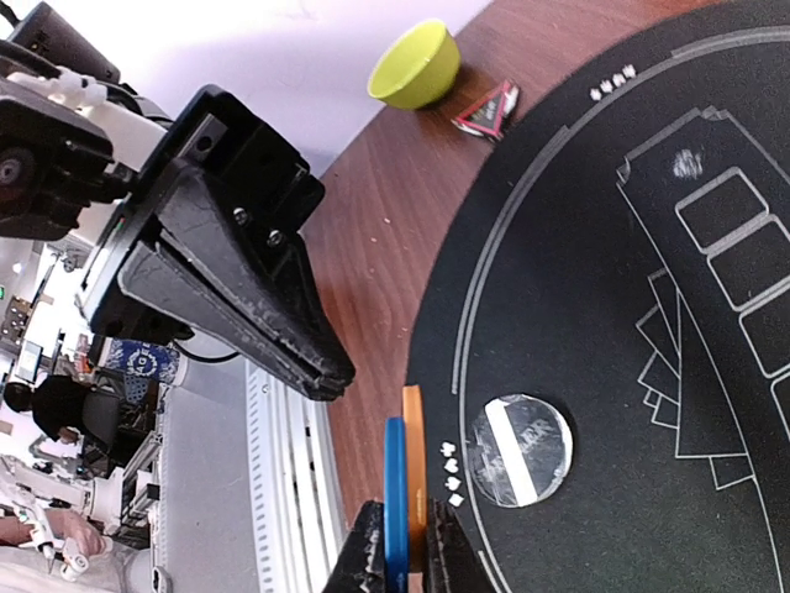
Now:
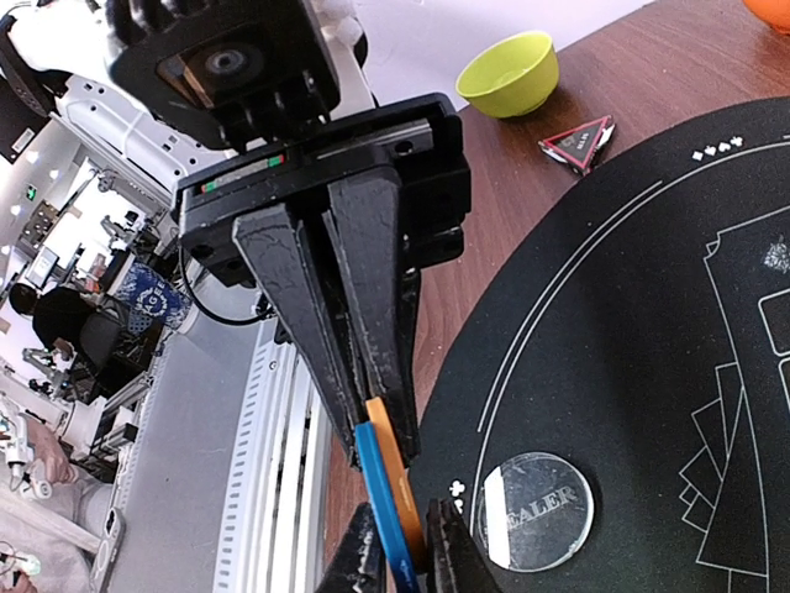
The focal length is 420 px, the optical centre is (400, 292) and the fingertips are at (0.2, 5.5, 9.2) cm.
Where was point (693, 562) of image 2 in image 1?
[673, 459]
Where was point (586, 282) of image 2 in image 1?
[518, 235]
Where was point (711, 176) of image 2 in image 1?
[612, 108]
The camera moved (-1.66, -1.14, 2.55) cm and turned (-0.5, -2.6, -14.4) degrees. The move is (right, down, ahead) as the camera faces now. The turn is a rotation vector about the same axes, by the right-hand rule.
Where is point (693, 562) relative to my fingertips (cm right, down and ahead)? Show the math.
Same point in image 1: (673, 459)
Lens distortion: too large to triangulate
Estimated depth ≈ 12.2 cm
Right of the camera ≈ 12.5 cm
Down from the camera ≈ 11.5 cm
From the fingertips = (right, down, depth) − fingertips = (12.5, 11.5, 12.2) − (0.2, 5.5, 9.2) = (12.3, 6.0, 3.0) cm
Between the fingers? no
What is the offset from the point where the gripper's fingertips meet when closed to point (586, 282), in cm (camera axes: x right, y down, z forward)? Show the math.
Same point in image 1: (518, 235)
Lens distortion: too large to triangulate
Estimated depth ≈ 24.0 cm
Right of the camera ≈ 11.4 cm
Down from the camera ≈ -0.6 cm
From the fingertips = (right, down, depth) − fingertips = (11.4, -0.6, 24.0) − (0.2, 5.5, 9.2) = (11.2, -6.1, 14.8) cm
Between the fingers? no
